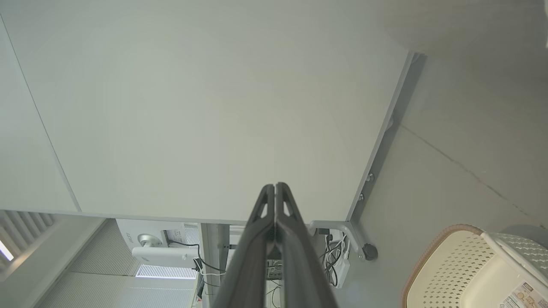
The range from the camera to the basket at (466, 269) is 40.0 cm.
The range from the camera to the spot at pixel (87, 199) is 78.2 cm.
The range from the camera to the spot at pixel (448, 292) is 43.3 cm.
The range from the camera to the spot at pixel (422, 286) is 43.3 cm.
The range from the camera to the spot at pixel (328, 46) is 60.3 cm.
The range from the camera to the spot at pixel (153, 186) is 78.1 cm.
